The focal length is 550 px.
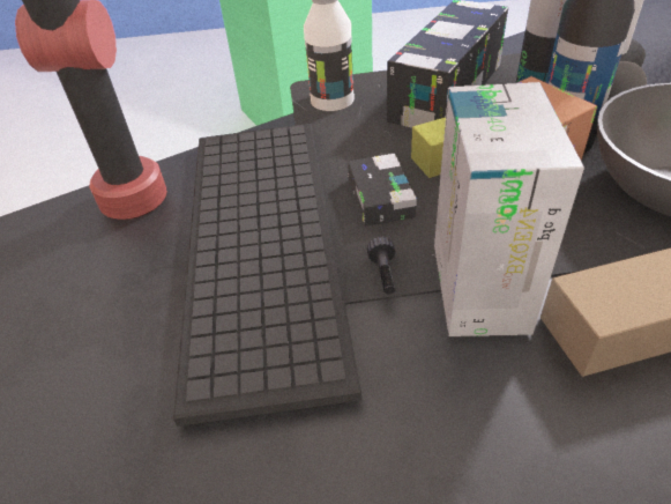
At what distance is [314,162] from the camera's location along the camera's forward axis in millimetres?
577

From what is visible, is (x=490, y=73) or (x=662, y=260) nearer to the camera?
(x=662, y=260)

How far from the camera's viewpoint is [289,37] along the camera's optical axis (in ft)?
6.109

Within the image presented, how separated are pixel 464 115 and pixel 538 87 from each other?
0.062 meters

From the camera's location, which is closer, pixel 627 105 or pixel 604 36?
pixel 604 36

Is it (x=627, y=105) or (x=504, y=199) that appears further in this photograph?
(x=627, y=105)

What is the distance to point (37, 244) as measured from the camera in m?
0.535

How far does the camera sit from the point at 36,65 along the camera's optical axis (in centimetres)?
44.9

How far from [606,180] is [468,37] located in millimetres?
221

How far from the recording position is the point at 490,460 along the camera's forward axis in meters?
0.354

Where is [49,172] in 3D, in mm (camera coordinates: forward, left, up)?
(2223, 1167, 322)

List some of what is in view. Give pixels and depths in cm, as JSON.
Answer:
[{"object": "box", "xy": [444, 60], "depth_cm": 58.9}, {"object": "bottle", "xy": [328, 50], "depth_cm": 62.5}]

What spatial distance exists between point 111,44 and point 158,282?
0.209 metres

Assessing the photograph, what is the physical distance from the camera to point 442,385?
39.5 cm

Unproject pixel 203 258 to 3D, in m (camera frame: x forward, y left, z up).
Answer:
(0.478, 0.115, -0.006)

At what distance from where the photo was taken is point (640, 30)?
2.579 feet

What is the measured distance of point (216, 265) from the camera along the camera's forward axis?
0.475 meters

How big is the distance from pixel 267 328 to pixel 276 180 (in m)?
0.192
